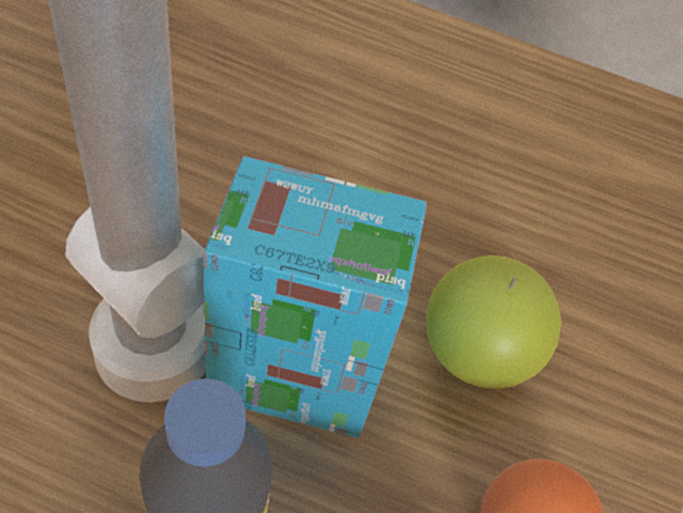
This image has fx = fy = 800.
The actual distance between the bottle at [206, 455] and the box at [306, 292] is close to 0.11 m.
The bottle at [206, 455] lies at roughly 0.29 m from the camera.
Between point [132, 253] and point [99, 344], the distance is 0.10 m.
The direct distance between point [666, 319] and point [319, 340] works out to 0.30 m.
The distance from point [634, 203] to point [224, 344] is 0.37 m.
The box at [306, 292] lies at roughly 0.38 m from the camera.
